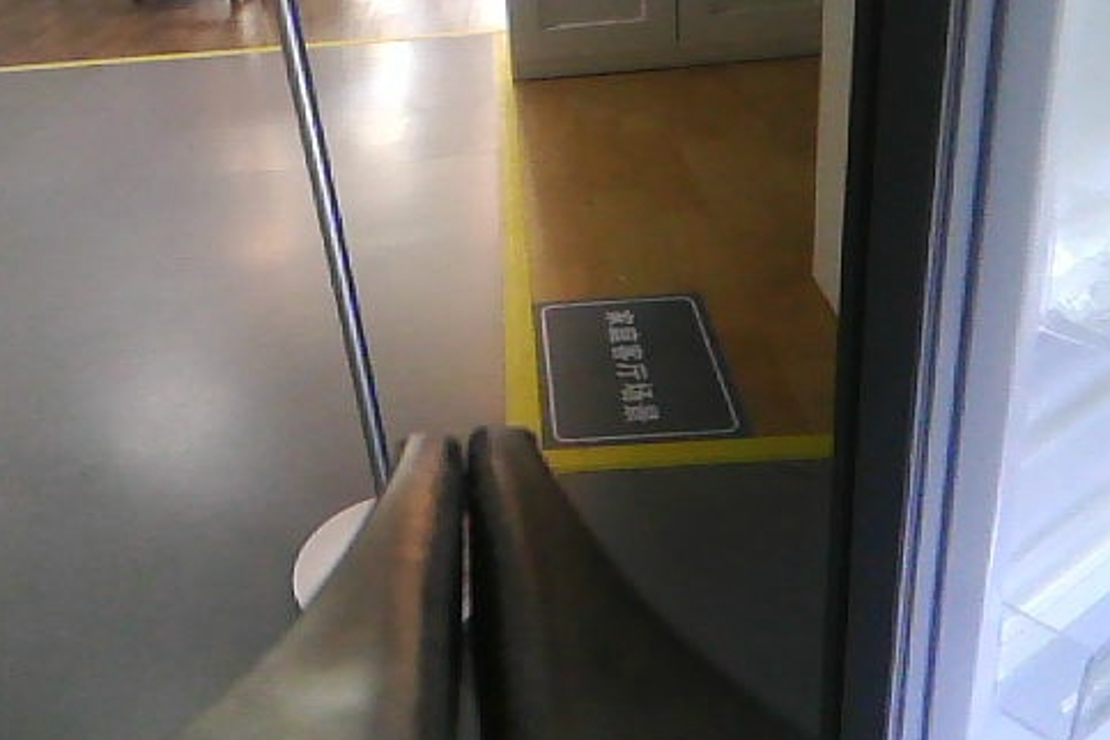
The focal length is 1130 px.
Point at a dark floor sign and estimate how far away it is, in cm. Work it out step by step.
Location: (633, 366)
Endpoints: (543, 376), (722, 364)
Apparent size = √((722 - 543)² + (376 - 364)²) = 179 px
Physical size ≈ 29.0 cm
Distance from the camera = focal length · physical size / apparent size = 1130 · 29.0 / 179 = 183.1 cm
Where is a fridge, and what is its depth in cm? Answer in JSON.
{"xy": [1030, 571], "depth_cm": 70.2}
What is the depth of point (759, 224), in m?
2.26
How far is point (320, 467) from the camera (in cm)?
170.8
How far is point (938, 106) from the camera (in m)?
0.55
